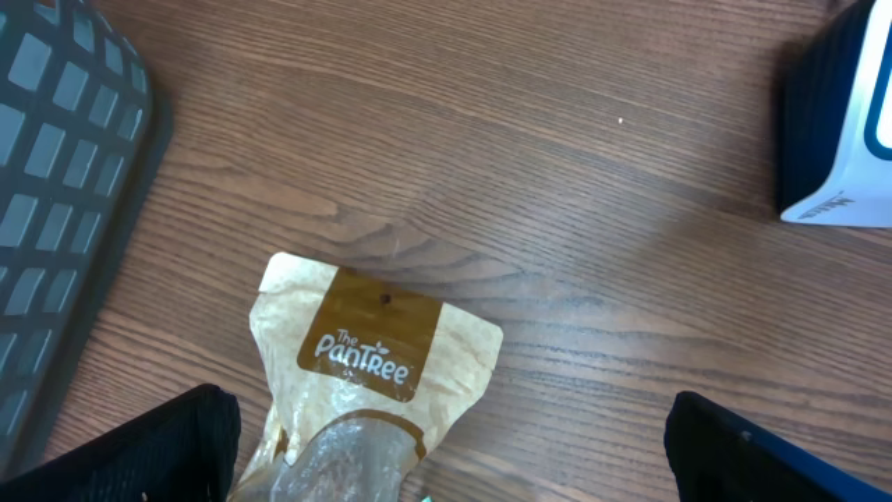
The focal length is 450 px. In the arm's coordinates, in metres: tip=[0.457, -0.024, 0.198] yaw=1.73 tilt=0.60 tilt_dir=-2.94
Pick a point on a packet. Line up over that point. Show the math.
Packet: at (379, 356)
Spot straight below the gripper: (453, 352)
Offset right in the picture ≈ -0.041 m
Offset up in the picture ≈ -0.003 m
Picture right, in the arm's axes = (cos(yaw), sin(yaw)) = (cos(1.73), sin(1.73)) = (-0.159, 0.987)
Picture up, in the arm's axes = (-sin(yaw), cos(yaw)) = (-0.987, -0.159)
Move = offset right × picture right + offset up × picture up = -0.041 × (-0.159, 0.987) + (-0.003) × (-0.987, -0.159) = (0.009, -0.040) m
Target = tip + move = (0.457, -0.024) + (0.009, -0.040) = (0.466, -0.064) m
Distance to move = √(0.009² + (-0.040)²) = 0.041 m
Lined up to begin with (within 0.02 m)? 0.041 ≥ 0.02, so no
